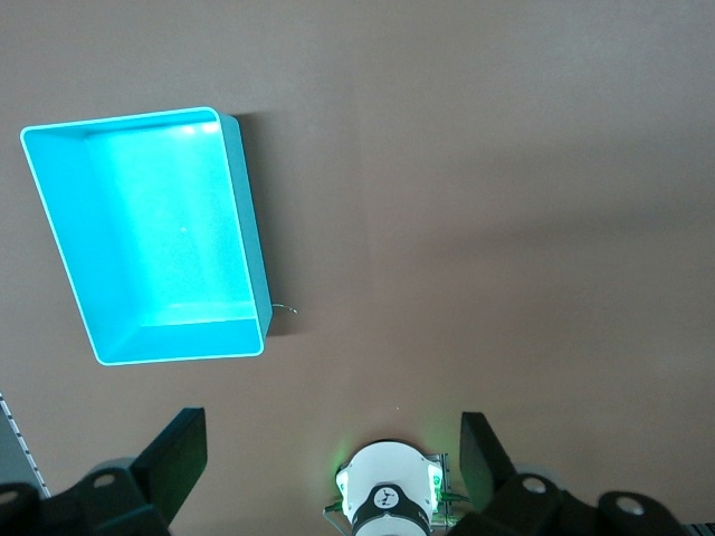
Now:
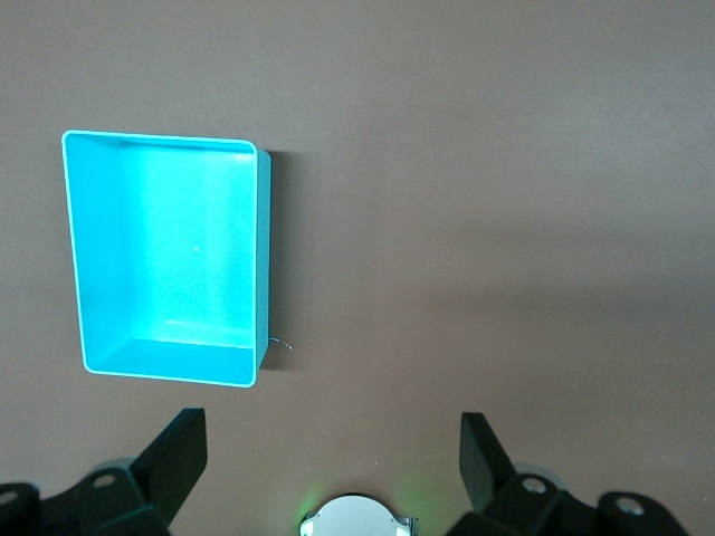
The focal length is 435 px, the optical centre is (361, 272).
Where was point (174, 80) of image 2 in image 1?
[123, 57]
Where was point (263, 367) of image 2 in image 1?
[270, 334]
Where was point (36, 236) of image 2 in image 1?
[23, 242]
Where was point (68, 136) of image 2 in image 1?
[26, 134]
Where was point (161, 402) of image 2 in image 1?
[181, 383]
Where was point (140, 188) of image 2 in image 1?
[113, 176]
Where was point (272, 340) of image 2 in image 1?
[275, 306]
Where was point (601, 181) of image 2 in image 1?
[585, 87]
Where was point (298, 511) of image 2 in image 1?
[332, 464]
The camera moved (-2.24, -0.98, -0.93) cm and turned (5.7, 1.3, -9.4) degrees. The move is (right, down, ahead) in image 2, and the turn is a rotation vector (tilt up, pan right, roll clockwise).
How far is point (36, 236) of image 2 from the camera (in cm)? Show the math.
Same point in image 1: (23, 242)
Lens distortion: small
Without the rotation = (23, 242) rotated by (-5.7, -1.3, 9.4) degrees = (16, 229)
Parallax in x = 16 - 36 = -20 px
Pixels from centre = 16 - 361 = -345 px
Depth = (focal length · move right - pixels from centre · move ahead) / parallax = (435 · (-2.24) - (-345) · (-0.93)) / (-20) = (-974.4 - 320.85) / (-20) = -1295.25 / (-20) = 64.8 cm
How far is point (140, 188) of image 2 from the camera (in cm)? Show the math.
Same point in image 1: (113, 176)
Lens distortion: small
Without the rotation = (113, 176) rotated by (-5.7, -1.3, 9.4) degrees = (121, 180)
Parallax in x = 121 - 140 = -19 px
Pixels from centre = 121 - 361 = -240 px
Depth = (focal length · move right - pixels from centre · move ahead) / parallax = (435 · (-2.24) - (-240) · (-0.93)) / (-19) = (-974.4 - 223.2) / (-19) = -1197.6 / (-19) = 63.0 cm
